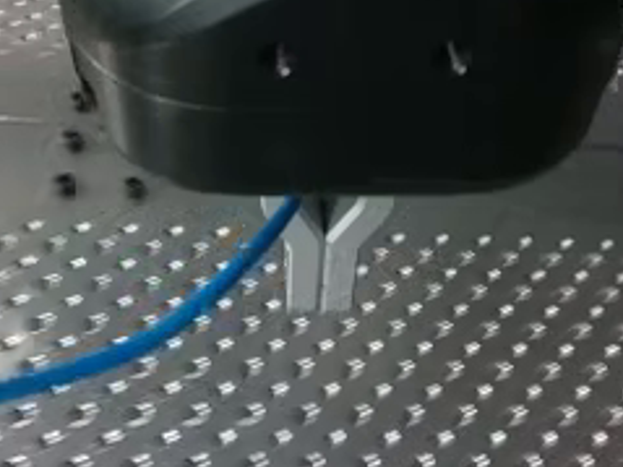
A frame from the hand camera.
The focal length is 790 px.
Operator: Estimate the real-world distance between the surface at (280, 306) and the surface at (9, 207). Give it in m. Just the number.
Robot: 0.125
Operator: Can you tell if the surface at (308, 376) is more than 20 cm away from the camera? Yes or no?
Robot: yes
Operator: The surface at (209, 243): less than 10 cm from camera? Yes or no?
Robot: no
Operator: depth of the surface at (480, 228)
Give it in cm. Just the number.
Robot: 37.3
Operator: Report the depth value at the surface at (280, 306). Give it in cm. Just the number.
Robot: 32.1
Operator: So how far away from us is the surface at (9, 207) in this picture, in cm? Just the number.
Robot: 33.5
